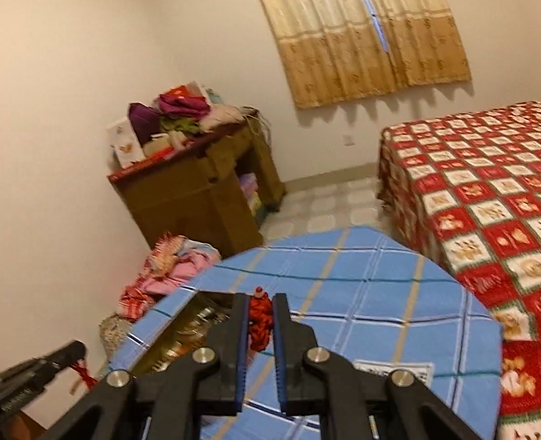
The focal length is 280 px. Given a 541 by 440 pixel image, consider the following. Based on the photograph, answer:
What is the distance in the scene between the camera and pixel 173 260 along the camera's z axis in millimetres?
1312

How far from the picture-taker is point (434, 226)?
50.5 centimetres

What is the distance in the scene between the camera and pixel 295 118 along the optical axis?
218.1 cm

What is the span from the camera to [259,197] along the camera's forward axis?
2182 mm

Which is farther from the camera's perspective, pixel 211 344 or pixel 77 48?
pixel 77 48

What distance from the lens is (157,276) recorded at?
1.266 metres

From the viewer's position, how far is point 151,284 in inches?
49.35

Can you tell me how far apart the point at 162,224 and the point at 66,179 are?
0.602 m

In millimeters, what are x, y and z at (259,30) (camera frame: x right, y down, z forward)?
(-69, -1521, 1846)

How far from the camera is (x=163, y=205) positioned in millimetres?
1407

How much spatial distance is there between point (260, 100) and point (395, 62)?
1.148m

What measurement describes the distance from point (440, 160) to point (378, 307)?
1.974 feet

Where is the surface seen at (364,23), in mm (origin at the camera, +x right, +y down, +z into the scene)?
(721, -1470, 1605)

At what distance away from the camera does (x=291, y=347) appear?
83 mm

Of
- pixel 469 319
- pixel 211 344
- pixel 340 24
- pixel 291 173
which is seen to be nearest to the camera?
pixel 211 344

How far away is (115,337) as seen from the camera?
107.4 cm

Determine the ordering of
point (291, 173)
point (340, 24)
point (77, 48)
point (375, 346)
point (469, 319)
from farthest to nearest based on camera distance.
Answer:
point (291, 173), point (340, 24), point (77, 48), point (375, 346), point (469, 319)

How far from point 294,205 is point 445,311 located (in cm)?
195.8

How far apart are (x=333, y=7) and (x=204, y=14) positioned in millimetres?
1057

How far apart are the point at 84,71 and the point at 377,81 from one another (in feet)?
6.604

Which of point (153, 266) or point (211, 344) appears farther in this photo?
point (153, 266)

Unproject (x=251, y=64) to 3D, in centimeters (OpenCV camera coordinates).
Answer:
(-14.4, -126.9, 201.0)

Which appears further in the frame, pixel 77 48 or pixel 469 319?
pixel 77 48
